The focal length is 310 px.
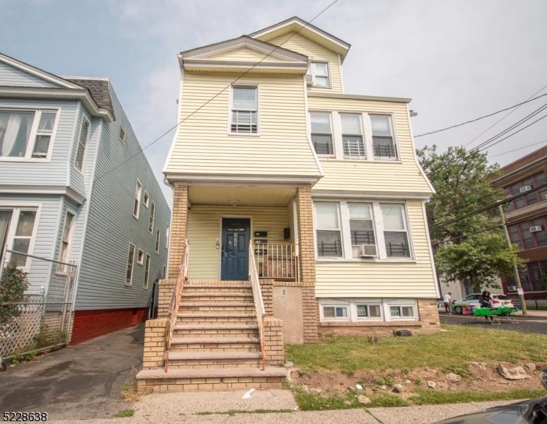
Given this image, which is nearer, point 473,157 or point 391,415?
point 391,415

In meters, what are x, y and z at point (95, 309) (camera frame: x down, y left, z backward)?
(3.23, 5.89, -10.30)

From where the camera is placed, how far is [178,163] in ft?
27.0

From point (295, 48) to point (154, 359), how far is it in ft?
39.5

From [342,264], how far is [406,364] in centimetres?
381

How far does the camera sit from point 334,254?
907cm

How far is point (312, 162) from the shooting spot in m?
8.58

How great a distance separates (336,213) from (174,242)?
473 centimetres

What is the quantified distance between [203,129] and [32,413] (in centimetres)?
699

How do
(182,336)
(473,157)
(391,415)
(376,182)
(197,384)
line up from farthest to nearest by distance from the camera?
(473,157) → (376,182) → (182,336) → (197,384) → (391,415)

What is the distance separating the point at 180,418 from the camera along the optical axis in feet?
11.6

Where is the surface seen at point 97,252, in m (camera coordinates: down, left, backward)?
(1.38, 5.97, -10.57)

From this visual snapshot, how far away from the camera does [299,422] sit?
3.45 meters

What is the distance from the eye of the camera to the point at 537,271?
85.5 ft

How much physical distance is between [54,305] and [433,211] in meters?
27.7

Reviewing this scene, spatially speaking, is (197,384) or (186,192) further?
(186,192)

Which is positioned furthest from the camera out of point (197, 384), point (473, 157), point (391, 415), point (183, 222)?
point (473, 157)

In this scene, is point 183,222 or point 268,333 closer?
point 268,333

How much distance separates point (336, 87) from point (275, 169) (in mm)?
5764

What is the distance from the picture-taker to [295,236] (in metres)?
8.78

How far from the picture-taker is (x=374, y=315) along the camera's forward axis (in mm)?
8727

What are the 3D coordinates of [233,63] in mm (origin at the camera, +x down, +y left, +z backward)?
(-4404, 1188, -9281)

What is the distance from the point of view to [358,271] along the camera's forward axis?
29.2 feet
